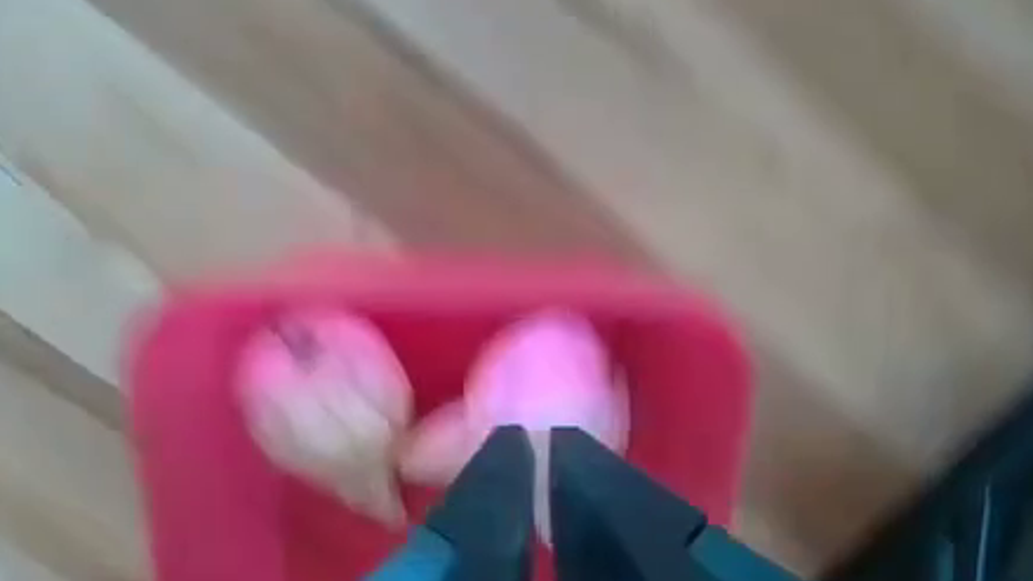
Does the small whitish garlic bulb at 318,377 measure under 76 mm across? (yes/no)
Yes.
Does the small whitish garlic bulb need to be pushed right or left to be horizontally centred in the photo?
Right.
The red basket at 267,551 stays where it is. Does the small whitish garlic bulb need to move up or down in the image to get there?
Down.
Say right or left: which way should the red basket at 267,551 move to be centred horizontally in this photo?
Right.
